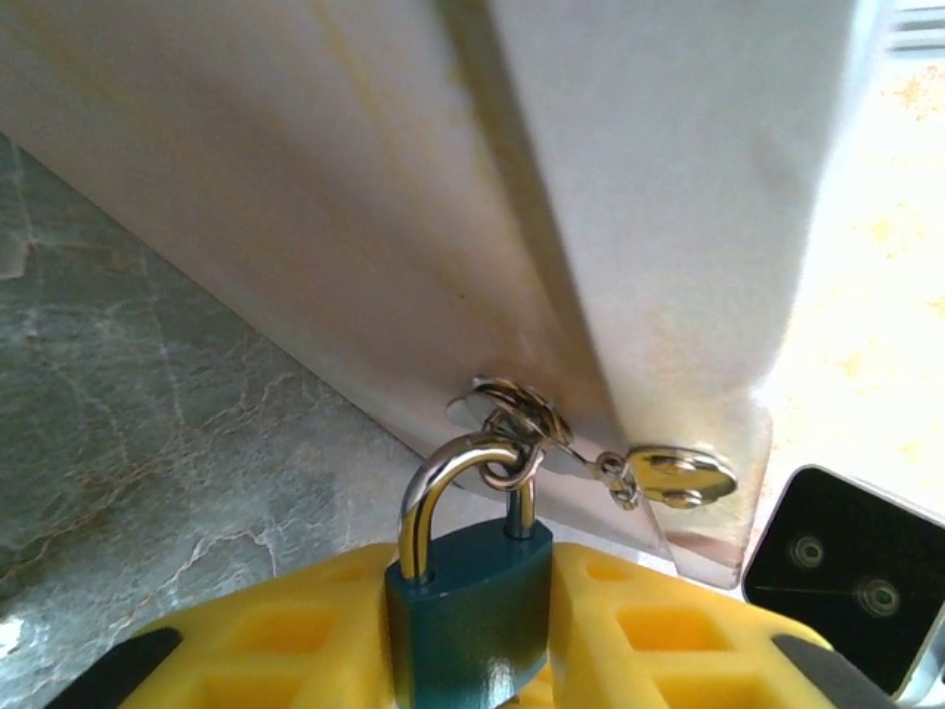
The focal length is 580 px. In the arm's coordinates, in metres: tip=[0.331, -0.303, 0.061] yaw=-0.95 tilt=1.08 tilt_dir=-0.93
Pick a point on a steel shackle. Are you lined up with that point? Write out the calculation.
Steel shackle: at (477, 449)
Spot straight below the gripper: (260, 486)
Gap right in the image: about -0.005 m (measured parallel to the ground, though from here the point appears right of the landing spot)
Gap up in the image: about 0.028 m
Image right, in the arm's axes = (cos(yaw), sin(yaw)) = (cos(-0.95), sin(-0.95)) = (0.582, -0.813)
Image up, in the arm's axes = (-sin(yaw), cos(yaw)) = (0.813, 0.582)
Move = gap right * image right + gap up * image up = -0.005 * (0.582, -0.813) + 0.028 * (0.813, 0.582) = (0.020, 0.020) m
Target = tip + move = (0.331, -0.303) + (0.020, 0.020) = (0.351, -0.283) m
Length of the move = sqrt(0.020^2 + 0.020^2) = 0.028 m
Lined up (within 0.02 m)? 0.028 >= 0.02, so no
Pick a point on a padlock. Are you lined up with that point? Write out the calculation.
Padlock: at (470, 590)
Spot straight below the gripper: (260, 486)
Gap right in the image: about -0.013 m (measured parallel to the ground, though from here the point appears right of the landing spot)
Gap up in the image: about 0.012 m (measured parallel to the ground, though from here the point appears below the landing spot)
Image right, in the arm's axes = (cos(yaw), sin(yaw)) = (cos(-0.95), sin(-0.95)) = (0.582, -0.813)
Image up, in the arm's axes = (-sin(yaw), cos(yaw)) = (0.813, 0.582)
Move = gap right * image right + gap up * image up = -0.013 * (0.582, -0.813) + 0.012 * (0.813, 0.582) = (0.002, 0.018) m
Target = tip + move = (0.331, -0.303) + (0.002, 0.018) = (0.333, -0.285) m
Length of the move = sqrt(0.002^2 + 0.018^2) = 0.018 m
Lined up (within 0.02 m)? 0.018 < 0.02, so yes
